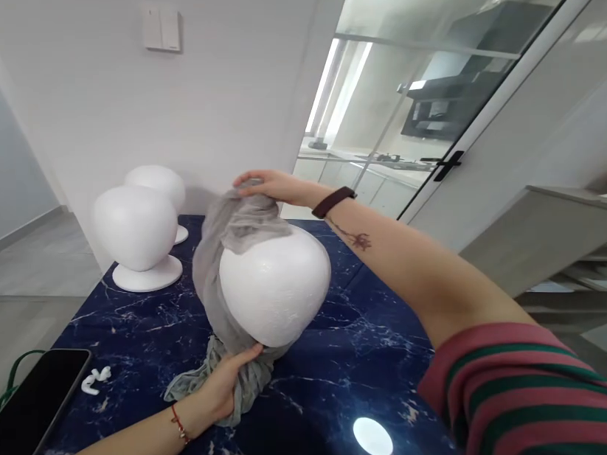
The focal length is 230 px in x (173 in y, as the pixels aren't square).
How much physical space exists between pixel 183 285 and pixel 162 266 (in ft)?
0.255

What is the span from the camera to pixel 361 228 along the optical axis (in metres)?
0.305

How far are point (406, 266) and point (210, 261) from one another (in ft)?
0.884

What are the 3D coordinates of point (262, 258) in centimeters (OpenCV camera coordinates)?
(-4.9, 5.1, 27.5)

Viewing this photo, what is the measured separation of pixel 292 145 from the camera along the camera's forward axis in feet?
2.503

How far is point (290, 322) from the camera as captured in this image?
28.6 centimetres

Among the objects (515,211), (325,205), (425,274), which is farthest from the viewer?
(515,211)

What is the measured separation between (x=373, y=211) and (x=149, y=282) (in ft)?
1.547

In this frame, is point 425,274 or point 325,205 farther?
point 325,205

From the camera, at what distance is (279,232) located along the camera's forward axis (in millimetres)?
292

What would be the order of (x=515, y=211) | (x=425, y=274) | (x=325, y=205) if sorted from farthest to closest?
(x=515, y=211), (x=325, y=205), (x=425, y=274)

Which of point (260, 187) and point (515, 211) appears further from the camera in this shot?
point (515, 211)

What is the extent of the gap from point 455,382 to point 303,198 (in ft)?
0.898

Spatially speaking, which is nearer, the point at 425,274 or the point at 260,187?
the point at 425,274

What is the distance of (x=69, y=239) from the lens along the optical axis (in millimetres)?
1368

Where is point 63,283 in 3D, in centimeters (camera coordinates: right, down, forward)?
(-147.0, 46.8, 105.4)

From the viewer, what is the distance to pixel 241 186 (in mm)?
374

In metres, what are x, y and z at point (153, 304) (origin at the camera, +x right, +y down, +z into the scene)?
(-0.309, 0.216, 0.409)

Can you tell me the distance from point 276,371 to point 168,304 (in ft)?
0.857

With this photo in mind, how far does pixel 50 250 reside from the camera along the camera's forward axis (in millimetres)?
1275

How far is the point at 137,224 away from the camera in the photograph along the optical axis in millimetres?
352

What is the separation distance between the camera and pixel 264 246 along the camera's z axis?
28.1 centimetres

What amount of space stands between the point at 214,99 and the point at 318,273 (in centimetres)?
98.2
